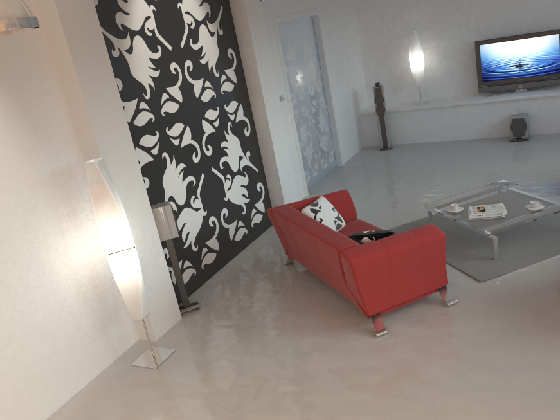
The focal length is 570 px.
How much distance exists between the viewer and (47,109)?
446 centimetres

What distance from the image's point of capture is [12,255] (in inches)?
164

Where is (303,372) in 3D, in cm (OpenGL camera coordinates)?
(18, -123, -432)

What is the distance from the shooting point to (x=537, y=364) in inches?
153

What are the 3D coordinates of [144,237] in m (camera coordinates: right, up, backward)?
(-1.21, -0.25, -5.10)

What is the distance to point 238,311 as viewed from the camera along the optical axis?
17.9 feet

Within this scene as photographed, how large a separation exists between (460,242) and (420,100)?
16.7ft

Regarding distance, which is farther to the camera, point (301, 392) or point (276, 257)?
point (276, 257)

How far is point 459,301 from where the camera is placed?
15.9ft

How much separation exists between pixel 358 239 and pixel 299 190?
352 centimetres

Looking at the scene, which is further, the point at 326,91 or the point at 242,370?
the point at 326,91

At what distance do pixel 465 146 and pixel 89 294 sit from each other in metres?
6.72

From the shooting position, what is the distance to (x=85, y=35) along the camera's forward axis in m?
4.54

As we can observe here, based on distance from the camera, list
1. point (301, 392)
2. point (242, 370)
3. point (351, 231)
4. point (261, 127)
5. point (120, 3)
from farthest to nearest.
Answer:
point (261, 127), point (351, 231), point (120, 3), point (242, 370), point (301, 392)

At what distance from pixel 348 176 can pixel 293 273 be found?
3.35 meters

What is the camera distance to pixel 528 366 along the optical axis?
3.87m

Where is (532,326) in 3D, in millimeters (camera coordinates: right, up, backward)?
(1921, -887, -4305)

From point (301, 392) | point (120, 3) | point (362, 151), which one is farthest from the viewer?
point (362, 151)

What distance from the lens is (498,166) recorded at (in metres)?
8.05

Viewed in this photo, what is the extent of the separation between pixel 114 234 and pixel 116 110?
1.09 metres

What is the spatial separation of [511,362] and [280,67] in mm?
5138

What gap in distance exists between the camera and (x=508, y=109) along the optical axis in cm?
925

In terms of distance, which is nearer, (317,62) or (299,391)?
(299,391)
